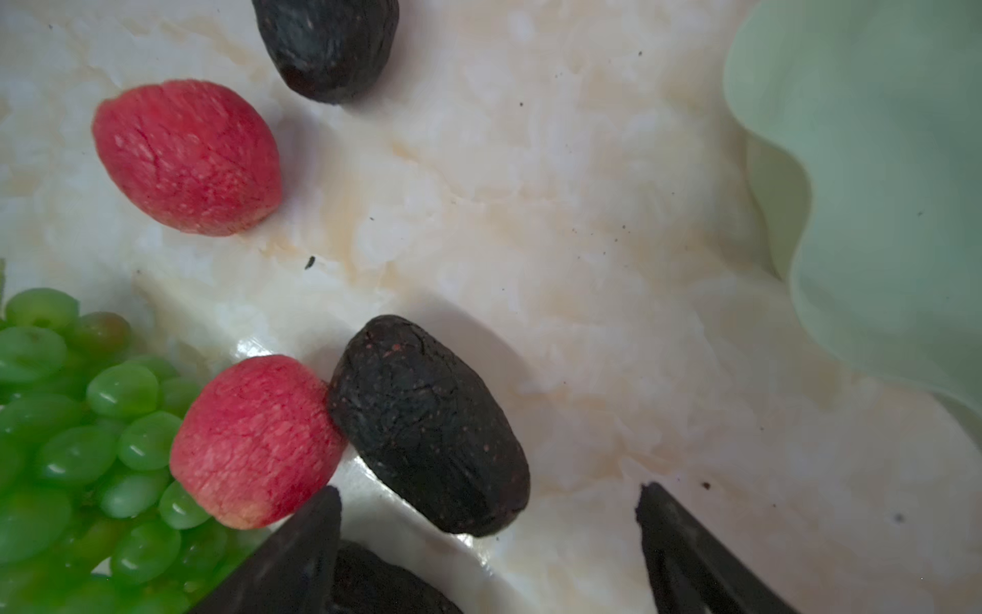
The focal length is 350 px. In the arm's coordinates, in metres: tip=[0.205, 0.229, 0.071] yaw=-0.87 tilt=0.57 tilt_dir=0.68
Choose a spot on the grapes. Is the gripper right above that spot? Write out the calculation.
Grapes: at (80, 451)
Where the gripper would land: (483, 476)
Offset right in the image: about -0.130 m
Offset up in the image: about 0.009 m
Image right, in the arm's axes = (cos(yaw), sin(yaw)) = (cos(-0.87), sin(-0.87)) = (0.645, -0.764)
Image up, in the arm's axes = (-sin(yaw), cos(yaw)) = (0.764, 0.645)
Move = offset right * image right + offset up * image up = -0.130 * (0.645, -0.764) + 0.009 * (0.764, 0.645) = (-0.077, 0.105) m
Goal = tip + move = (0.205, 0.229) + (-0.077, 0.105) = (0.128, 0.334) m
Length of the move = sqrt((-0.077)^2 + 0.105^2) = 0.130 m
Lined up (within 0.02 m)? 0.130 >= 0.02, so no
